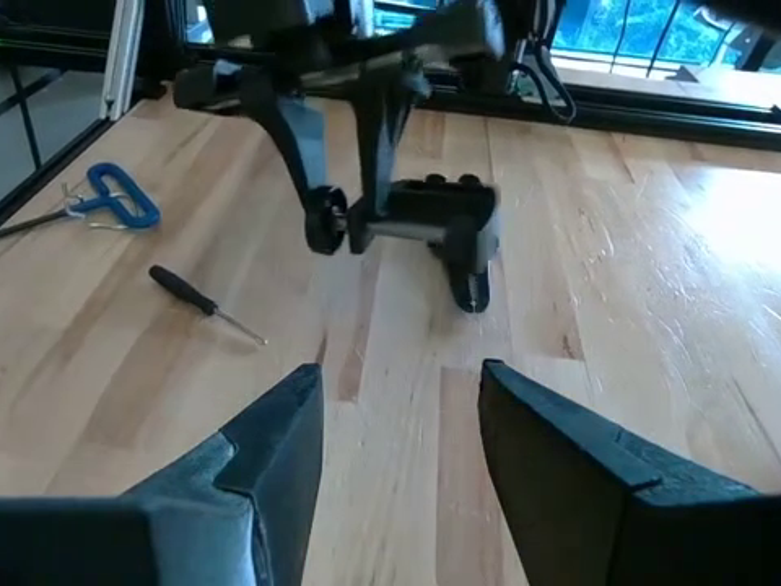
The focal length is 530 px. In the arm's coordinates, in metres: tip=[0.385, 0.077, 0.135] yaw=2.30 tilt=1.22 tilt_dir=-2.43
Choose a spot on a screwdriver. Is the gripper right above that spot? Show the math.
Screwdriver: at (184, 292)
Going straight down, the gripper lands: below the image
Error right in the image ≈ -0.108 m
Error up in the image ≈ 0.179 m
Image right, in the arm's axes = (cos(yaw), sin(yaw)) = (cos(2.30), sin(2.30)) = (-0.666, 0.746)
Image up, in the arm's axes = (-sin(yaw), cos(yaw)) = (-0.746, -0.666)
Move = error right * image right + error up * image up = -0.108 * (-0.666, 0.746) + 0.179 * (-0.746, -0.666) = (-0.062, -0.200) m
Target = tip + move = (0.385, 0.077) + (-0.062, -0.200) = (0.323, -0.123) m
Length of the move = sqrt((-0.062)^2 + (-0.200)^2) = 0.209 m
Lined up (within 0.02 m)? 0.209 >= 0.02, so no
